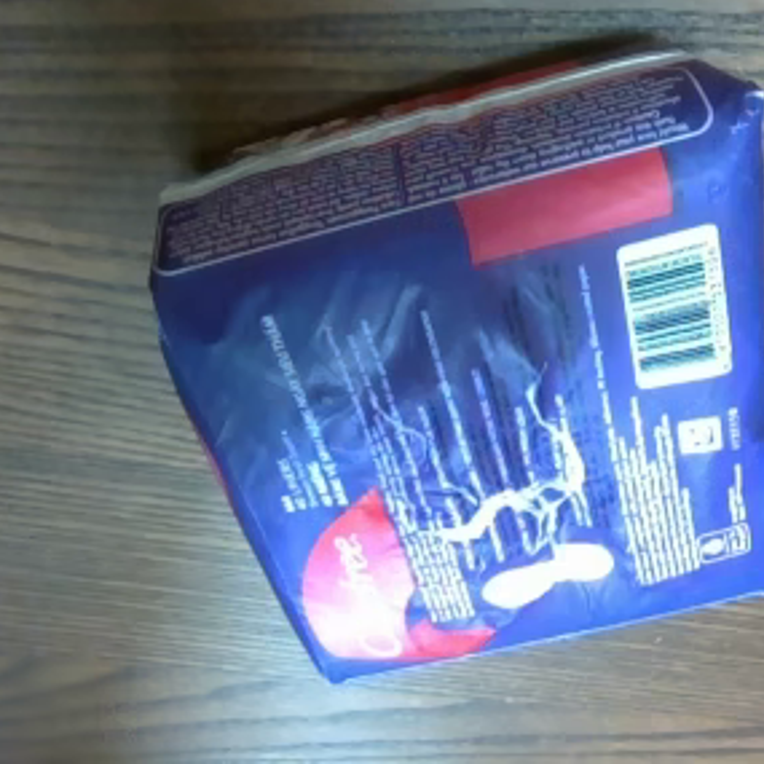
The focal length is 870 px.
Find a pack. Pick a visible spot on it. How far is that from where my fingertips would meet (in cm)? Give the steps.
Where the fingertips would meet: at (388, 592), depth ~ 9.5 cm
Pack: at (457, 280), depth ~ 16.0 cm
Ahead = object depth - fingertip depth = 16.0 - 9.5 = 6.5 cm
Right of the fingertips ~ 1.2 cm
Down from the fingertips ~ -3.4 cm
Straight-line distance = sqrt(ahead**2 + right**2 + down**2) = sqrt(6.5**2 + 1.2**2 + (-3.4)**2) = 7.4 cm
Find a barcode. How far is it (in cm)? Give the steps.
Location: (671, 266)
Edge pixels: (628, 314), (726, 300)
Size in pixels = sqrt((726 - 628)**2 + (314 - 300)**2) = 99 px
Physical size ~ 1.9 cm
Depth = focal length * physical size / size in pixels = 870 * 1.9 / 99 = 16.7 cm
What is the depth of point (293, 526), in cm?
19.1
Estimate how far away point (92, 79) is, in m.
0.200
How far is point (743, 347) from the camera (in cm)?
16.8
